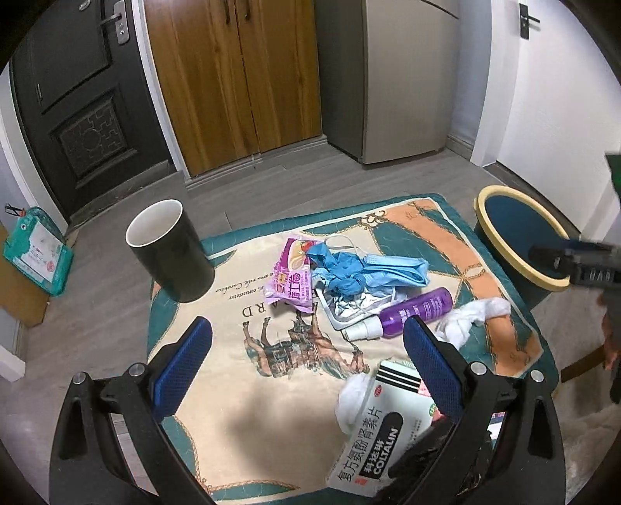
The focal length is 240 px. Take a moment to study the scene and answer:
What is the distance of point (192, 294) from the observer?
28.1 centimetres

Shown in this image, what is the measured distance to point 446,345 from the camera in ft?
0.256

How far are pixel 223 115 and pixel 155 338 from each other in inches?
30.29

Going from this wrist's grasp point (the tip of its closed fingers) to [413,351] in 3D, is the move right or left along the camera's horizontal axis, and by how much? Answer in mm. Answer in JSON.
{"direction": "right", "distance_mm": 49}

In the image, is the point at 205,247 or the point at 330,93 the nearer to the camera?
the point at 205,247

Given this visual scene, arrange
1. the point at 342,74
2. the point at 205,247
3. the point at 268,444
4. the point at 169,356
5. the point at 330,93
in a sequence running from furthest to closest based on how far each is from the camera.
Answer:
1. the point at 330,93
2. the point at 342,74
3. the point at 205,247
4. the point at 268,444
5. the point at 169,356

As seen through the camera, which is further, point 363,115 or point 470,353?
point 363,115

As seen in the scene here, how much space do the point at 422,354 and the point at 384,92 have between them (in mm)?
865

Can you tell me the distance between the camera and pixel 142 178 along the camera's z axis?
1.067m

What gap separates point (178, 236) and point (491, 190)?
0.535 meters

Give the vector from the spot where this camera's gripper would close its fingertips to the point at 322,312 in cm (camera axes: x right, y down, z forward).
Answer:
(1.8, 3.1, 14.0)

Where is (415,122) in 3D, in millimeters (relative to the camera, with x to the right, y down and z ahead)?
(444, -547, 806)

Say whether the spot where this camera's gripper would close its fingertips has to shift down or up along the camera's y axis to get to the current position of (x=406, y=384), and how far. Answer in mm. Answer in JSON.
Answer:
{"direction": "down", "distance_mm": 80}

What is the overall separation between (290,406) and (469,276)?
27.9 centimetres

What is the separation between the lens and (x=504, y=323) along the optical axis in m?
0.219

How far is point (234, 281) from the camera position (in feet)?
1.002

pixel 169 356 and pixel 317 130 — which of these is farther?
pixel 317 130

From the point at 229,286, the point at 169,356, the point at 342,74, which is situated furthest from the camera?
the point at 342,74

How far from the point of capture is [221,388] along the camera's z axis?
0.212m

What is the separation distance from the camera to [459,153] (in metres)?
1.001

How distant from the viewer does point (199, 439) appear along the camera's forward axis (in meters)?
0.172

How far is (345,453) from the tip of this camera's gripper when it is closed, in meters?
0.127

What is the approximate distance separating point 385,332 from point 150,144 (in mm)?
1417

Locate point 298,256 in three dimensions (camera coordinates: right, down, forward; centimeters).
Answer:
(-1.1, 0.2, 30.2)

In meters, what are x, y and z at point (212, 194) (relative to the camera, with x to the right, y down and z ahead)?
(-0.375, -0.236, 0.865)

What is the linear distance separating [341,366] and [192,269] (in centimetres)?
20.3

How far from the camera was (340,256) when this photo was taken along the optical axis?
0.909ft
